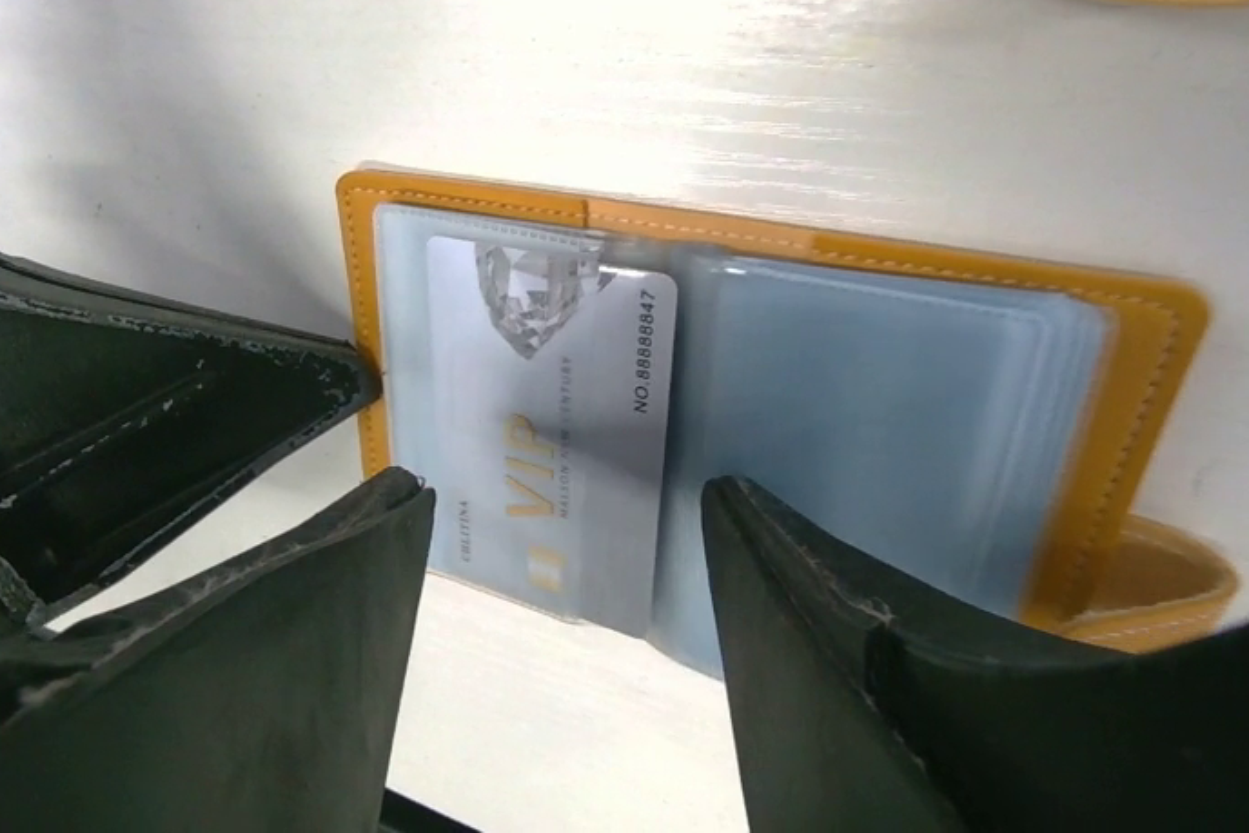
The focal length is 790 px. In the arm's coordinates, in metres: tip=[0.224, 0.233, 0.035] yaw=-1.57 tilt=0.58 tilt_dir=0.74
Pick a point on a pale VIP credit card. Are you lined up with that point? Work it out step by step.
Pale VIP credit card: pixel (552, 323)
Going straight down, the gripper lands at: (595, 452)
Offset right in the picture: about -0.012 m
Offset up in the picture: about 0.024 m
Picture right, in the arm's axes = (cos(yaw), sin(yaw)) = (cos(-1.57), sin(-1.57)) = (0.001, -1.000)
Picture up, in the arm's axes = (-sin(yaw), cos(yaw)) = (1.000, 0.001)
Move = offset right * picture right + offset up * picture up = -0.012 * (0.001, -1.000) + 0.024 * (1.000, 0.001) = (0.024, 0.012) m
New position = tip + move = (0.224, 0.233) + (0.024, 0.012) = (0.248, 0.245) m
Length of the move = sqrt(0.024^2 + 0.012^2) = 0.027 m
Lined up (within 0.02 m)? 0.027 >= 0.02, so no
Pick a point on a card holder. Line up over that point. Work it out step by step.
Card holder: pixel (1099, 329)
Going straight down, the gripper lands at: (595, 452)
Offset right in the picture: about 0.083 m
Offset up in the picture: about 0.037 m
Picture right, in the arm's axes = (cos(yaw), sin(yaw)) = (cos(-1.57), sin(-1.57)) = (0.001, -1.000)
Picture up, in the arm's axes = (-sin(yaw), cos(yaw)) = (1.000, 0.001)
Move = offset right * picture right + offset up * picture up = 0.083 * (0.001, -1.000) + 0.037 * (1.000, 0.001) = (0.037, -0.083) m
New position = tip + move = (0.224, 0.233) + (0.037, -0.083) = (0.261, 0.150) m
Length of the move = sqrt(0.037^2 + (-0.083)^2) = 0.091 m
Already lined up (within 0.02 m)? 0.091 >= 0.02, so no
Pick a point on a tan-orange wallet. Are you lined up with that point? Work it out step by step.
Tan-orange wallet: pixel (1130, 588)
Going straight down, the gripper lands at: (595, 452)
Offset right in the picture: about 0.100 m
Offset up in the picture: about -0.009 m
Picture right, in the arm's axes = (cos(yaw), sin(yaw)) = (cos(-1.57), sin(-1.57)) = (0.001, -1.000)
Picture up, in the arm's axes = (-sin(yaw), cos(yaw)) = (1.000, 0.001)
Move = offset right * picture right + offset up * picture up = 0.100 * (0.001, -1.000) + (-0.009) * (1.000, 0.001) = (-0.009, -0.100) m
New position = tip + move = (0.224, 0.233) + (-0.009, -0.100) = (0.215, 0.133) m
Length of the move = sqrt((-0.009)^2 + (-0.100)^2) = 0.100 m
Lined up (within 0.02 m)? 0.100 >= 0.02, so no
